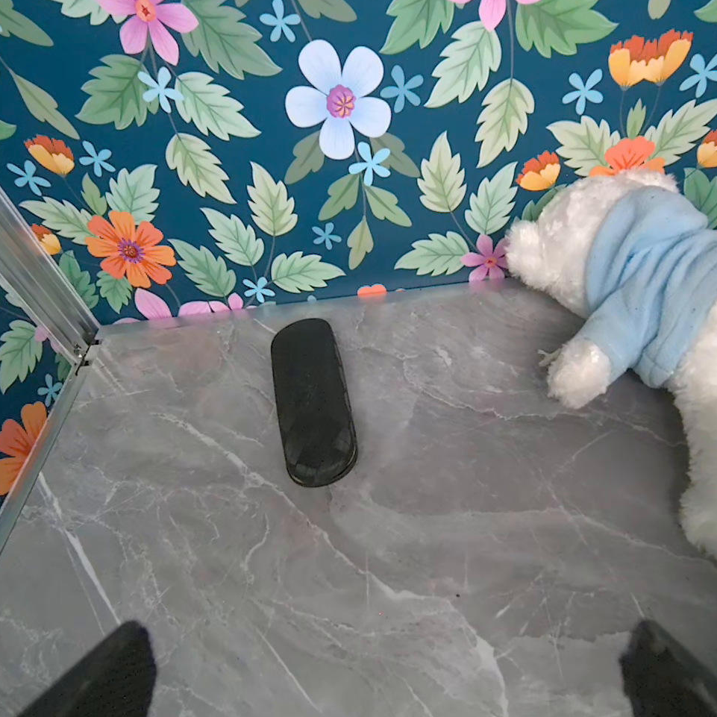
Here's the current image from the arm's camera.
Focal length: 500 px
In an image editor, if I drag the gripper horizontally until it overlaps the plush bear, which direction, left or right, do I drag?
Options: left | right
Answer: right
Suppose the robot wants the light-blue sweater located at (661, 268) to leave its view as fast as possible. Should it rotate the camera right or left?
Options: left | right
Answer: left
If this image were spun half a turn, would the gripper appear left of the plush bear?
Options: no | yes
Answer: no
